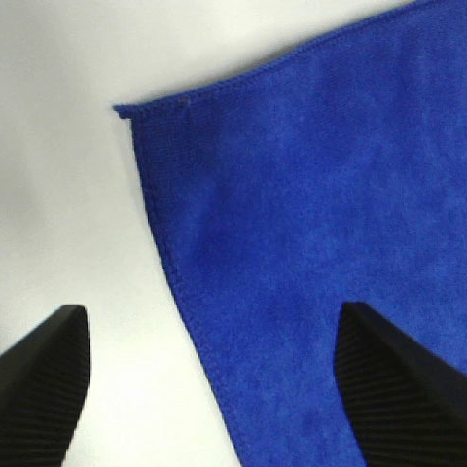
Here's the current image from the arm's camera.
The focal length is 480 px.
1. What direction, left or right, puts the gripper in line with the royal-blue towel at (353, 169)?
right
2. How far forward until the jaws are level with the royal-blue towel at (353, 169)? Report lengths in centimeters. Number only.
10.0
